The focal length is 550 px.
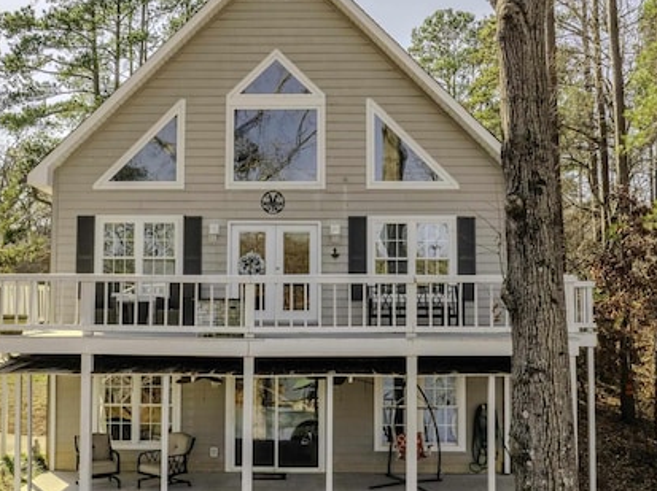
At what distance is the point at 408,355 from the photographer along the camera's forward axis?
7.64 metres

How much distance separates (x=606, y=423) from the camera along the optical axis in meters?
13.1

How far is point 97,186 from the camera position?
9955 millimetres

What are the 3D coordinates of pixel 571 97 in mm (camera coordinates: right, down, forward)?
(7151, -4355, 17251)

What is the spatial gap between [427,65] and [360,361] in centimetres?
1643

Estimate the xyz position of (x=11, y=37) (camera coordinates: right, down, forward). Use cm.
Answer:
(-963, -632, 1636)

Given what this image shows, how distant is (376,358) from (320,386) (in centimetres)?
161

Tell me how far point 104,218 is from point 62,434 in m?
4.06

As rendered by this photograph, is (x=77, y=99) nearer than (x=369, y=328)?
No

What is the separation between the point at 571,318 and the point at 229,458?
6181 millimetres

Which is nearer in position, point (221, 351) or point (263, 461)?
point (221, 351)

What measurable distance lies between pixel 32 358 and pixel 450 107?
27.3 feet

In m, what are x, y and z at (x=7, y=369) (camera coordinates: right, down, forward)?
(-4.70, 1.81, 7.67)

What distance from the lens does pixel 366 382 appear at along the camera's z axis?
10.0m

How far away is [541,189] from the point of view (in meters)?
5.78

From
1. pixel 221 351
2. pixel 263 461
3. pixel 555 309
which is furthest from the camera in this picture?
pixel 263 461

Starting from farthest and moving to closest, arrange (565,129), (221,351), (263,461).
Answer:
(565,129), (263,461), (221,351)

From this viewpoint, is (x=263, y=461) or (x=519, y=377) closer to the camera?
(x=519, y=377)

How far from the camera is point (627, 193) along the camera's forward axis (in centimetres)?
1199

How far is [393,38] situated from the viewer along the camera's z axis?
10.2m

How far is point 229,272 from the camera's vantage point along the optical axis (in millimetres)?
9967

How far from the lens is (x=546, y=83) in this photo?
5.98 meters

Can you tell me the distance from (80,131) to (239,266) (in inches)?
148
